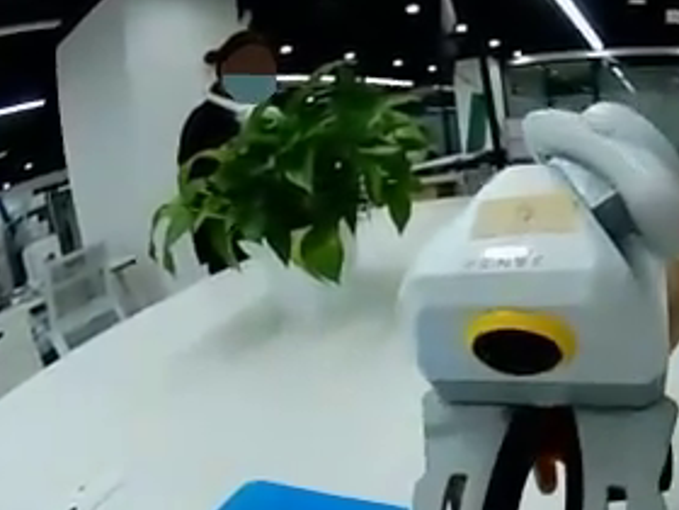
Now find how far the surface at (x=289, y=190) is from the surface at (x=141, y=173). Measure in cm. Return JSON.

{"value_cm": 276.6}

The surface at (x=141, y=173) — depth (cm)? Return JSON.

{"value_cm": 307.7}

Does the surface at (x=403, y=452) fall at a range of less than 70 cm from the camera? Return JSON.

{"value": true}

